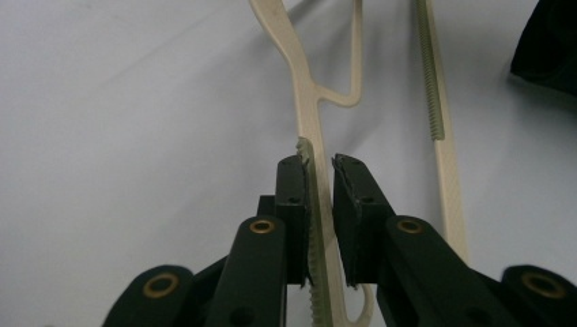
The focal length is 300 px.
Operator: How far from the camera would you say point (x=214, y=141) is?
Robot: Approximately 0.171 metres.
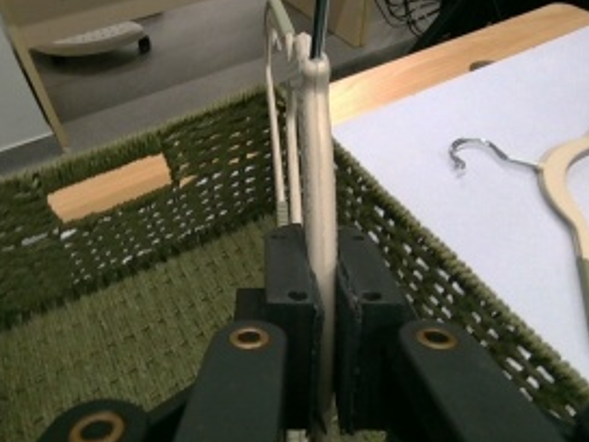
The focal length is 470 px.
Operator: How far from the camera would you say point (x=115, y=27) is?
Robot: Approximately 1.731 metres.
